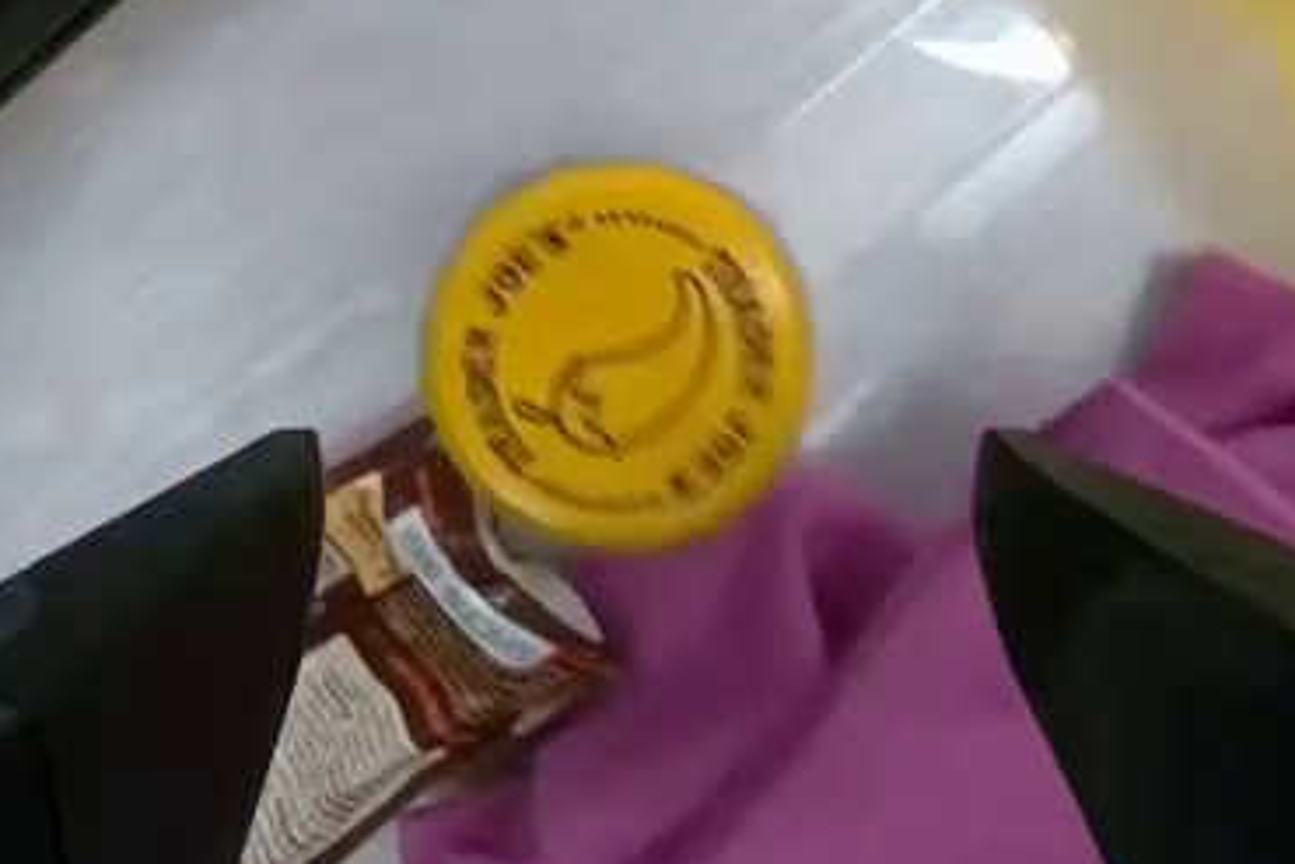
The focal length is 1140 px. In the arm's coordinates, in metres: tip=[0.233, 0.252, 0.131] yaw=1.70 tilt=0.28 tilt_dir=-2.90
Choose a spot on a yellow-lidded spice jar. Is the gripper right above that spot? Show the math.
Yellow-lidded spice jar: at (621, 351)
Spot straight below the gripper: (629, 339)
Error right in the picture ~ -0.001 m
Error up in the picture ~ -0.002 m
Picture right, in the arm's axes = (cos(yaw), sin(yaw)) = (cos(1.70), sin(1.70)) = (-0.129, 0.992)
Picture up, in the arm's axes = (-sin(yaw), cos(yaw)) = (-0.992, -0.129)
Move = error right * picture right + error up * picture up = -0.001 * (-0.129, 0.992) + (-0.002) * (-0.992, -0.129) = (0.002, -0.001) m
Goal = tip + move = (0.233, 0.252) + (0.002, -0.001) = (0.235, 0.251) m
Length of the move = sqrt(0.002**2 + (-0.001)**2) = 0.002 m
Lined up (within 0.02 m)? 0.002 < 0.02, so yes
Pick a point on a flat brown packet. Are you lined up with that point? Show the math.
Flat brown packet: at (428, 666)
Spot straight below the gripper: (629, 339)
Error right in the picture ~ -0.042 m
Error up in the picture ~ -0.068 m
Picture right, in the arm's axes = (cos(yaw), sin(yaw)) = (cos(1.70), sin(1.70)) = (-0.129, 0.992)
Picture up, in the arm's axes = (-sin(yaw), cos(yaw)) = (-0.992, -0.129)
Move = error right * picture right + error up * picture up = -0.042 * (-0.129, 0.992) + (-0.068) * (-0.992, -0.129) = (0.073, -0.033) m
Goal = tip + move = (0.233, 0.252) + (0.073, -0.033) = (0.306, 0.219) m
Length of the move = sqrt(0.073**2 + (-0.033)**2) = 0.080 m
Lined up (within 0.02 m)? 0.080 >= 0.02, so no
